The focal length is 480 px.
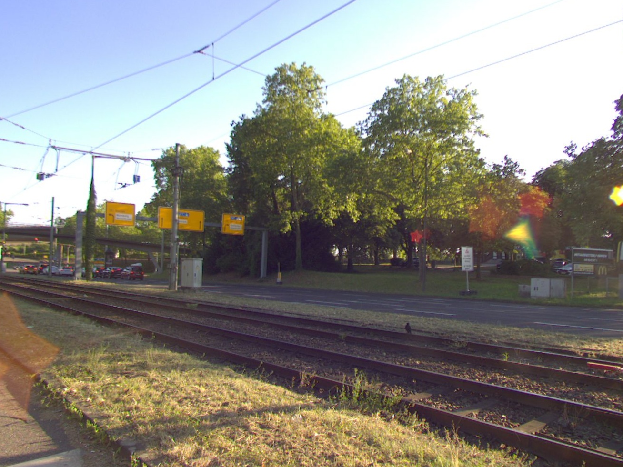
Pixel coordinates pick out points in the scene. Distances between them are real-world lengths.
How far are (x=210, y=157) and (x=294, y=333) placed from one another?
70.7m

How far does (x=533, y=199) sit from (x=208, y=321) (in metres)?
46.3

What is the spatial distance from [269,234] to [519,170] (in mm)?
32177

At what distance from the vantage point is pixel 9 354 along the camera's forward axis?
782cm

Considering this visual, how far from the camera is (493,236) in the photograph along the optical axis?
39039 millimetres

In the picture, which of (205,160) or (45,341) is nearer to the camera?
(45,341)

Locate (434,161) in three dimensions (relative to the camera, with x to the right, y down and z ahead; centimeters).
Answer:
(934, -529, 3572)

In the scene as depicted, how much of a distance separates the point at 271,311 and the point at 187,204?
45.9 m

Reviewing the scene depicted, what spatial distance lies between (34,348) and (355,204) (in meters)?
46.7

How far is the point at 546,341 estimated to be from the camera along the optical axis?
32.4ft

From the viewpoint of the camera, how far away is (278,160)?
48.1 m

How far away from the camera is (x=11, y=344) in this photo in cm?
870

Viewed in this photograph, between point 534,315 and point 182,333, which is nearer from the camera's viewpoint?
point 182,333

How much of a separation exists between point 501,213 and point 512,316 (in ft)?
50.7

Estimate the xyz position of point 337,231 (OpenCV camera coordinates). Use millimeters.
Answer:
(3010, -246, 53635)

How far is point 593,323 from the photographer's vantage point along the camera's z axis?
14969 mm

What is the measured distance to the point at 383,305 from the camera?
75.4 ft

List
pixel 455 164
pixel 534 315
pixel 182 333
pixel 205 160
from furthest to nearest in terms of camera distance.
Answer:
pixel 205 160
pixel 455 164
pixel 534 315
pixel 182 333

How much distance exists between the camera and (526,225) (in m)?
50.8

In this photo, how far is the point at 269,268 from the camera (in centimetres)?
5643

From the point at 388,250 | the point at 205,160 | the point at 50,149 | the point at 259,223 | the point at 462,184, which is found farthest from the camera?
the point at 205,160

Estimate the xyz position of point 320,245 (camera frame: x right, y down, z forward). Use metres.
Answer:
(1.16, 1.41, 54.89)

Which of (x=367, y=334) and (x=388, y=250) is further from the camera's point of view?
(x=388, y=250)
